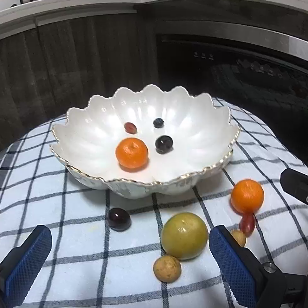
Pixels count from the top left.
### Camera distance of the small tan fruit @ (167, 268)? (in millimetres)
159 mm

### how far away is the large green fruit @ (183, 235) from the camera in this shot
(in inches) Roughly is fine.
6 in

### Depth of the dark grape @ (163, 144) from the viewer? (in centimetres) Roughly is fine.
30 cm

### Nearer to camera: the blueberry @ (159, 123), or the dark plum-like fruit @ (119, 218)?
the dark plum-like fruit

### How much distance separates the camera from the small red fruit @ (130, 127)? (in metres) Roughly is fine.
0.36 m

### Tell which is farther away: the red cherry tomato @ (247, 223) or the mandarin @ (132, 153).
the mandarin

